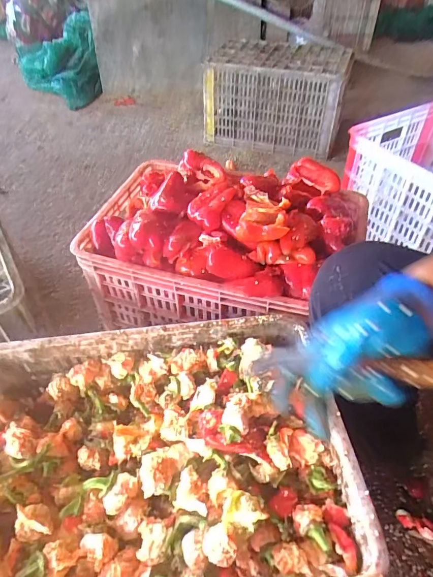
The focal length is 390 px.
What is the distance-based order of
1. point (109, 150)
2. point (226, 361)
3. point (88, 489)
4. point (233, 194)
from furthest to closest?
1. point (109, 150)
2. point (233, 194)
3. point (226, 361)
4. point (88, 489)

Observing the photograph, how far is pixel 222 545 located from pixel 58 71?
6.178 ft

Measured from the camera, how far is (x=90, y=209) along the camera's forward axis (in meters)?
1.337

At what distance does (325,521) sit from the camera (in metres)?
0.451

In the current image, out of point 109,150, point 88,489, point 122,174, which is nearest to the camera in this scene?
point 88,489

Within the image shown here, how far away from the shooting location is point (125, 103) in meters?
1.726

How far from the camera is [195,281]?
0.638 metres

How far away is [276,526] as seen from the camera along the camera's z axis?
0.448 metres

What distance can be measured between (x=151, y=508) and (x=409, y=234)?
857mm

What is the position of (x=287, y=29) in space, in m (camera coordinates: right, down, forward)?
(0.367, -1.331, 2.004)

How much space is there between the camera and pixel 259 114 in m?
1.473

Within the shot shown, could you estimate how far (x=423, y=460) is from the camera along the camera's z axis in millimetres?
711

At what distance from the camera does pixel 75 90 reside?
1.738 meters

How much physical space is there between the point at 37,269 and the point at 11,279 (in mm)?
423

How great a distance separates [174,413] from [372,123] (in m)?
0.954

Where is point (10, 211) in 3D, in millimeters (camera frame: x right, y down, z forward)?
(-634, -239, 1203)

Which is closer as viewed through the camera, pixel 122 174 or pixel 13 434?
pixel 13 434

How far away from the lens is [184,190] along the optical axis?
0.795m

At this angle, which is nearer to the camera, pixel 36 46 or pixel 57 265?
pixel 57 265

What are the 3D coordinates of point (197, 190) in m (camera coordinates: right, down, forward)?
(-0.039, -0.201, 0.795)

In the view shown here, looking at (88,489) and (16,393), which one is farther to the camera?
(16,393)

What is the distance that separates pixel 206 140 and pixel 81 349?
3.939 ft

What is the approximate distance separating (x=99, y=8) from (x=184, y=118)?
51.6 cm
